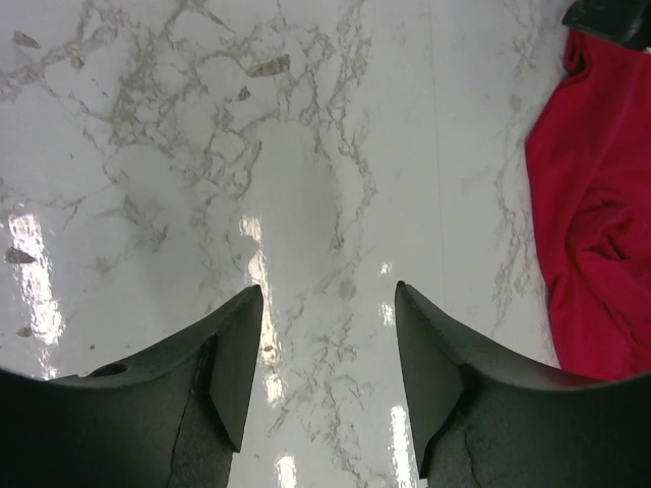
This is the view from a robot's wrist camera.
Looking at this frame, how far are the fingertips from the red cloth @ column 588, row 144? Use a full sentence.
The separation between the fingertips and the red cloth @ column 588, row 144 measures 10.8 inches.
